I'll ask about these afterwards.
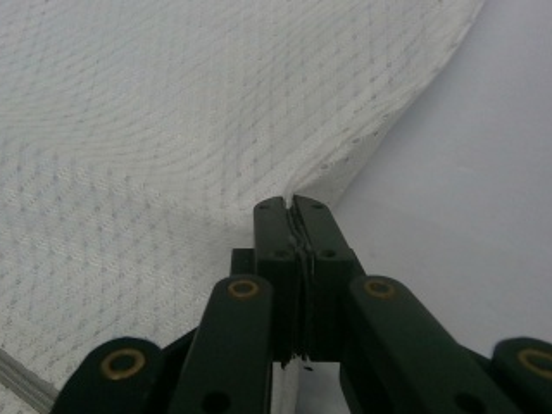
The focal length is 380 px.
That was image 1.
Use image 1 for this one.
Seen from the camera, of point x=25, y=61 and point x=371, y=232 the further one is point x=25, y=61.
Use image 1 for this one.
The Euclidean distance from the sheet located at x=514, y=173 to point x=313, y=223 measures 3.7 inches.
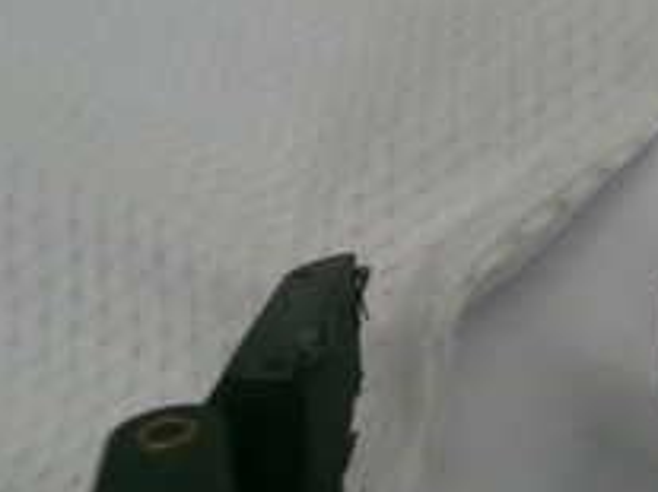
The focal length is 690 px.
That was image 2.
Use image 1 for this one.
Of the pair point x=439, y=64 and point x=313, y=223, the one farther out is point x=439, y=64.
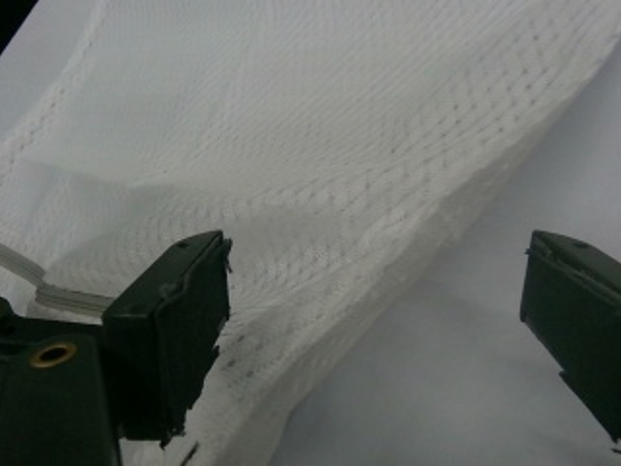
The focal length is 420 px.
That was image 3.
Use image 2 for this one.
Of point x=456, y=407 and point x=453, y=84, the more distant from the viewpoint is point x=453, y=84.
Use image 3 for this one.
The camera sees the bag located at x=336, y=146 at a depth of 7.7 inches.
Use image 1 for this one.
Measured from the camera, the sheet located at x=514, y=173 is 5.6 inches away.
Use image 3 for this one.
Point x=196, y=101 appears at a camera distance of 10.0 inches.
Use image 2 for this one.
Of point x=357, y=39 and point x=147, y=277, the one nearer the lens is point x=147, y=277.
